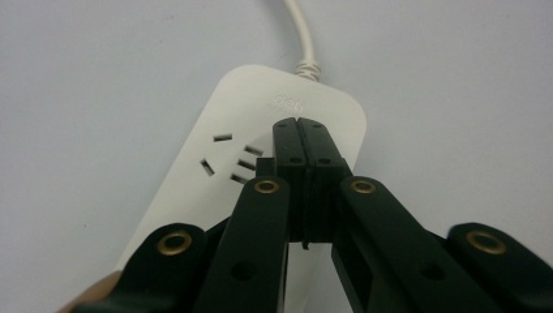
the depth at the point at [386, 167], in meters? The depth is 0.139 m.
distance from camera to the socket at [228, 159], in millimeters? Maybe 111 mm.
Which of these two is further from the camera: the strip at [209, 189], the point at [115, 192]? The point at [115, 192] is further.
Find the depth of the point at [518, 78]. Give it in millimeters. About 153 mm from the camera.
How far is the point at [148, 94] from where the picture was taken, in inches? The point at [148, 94] sits about 6.3 in away.
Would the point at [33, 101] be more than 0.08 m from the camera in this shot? Yes
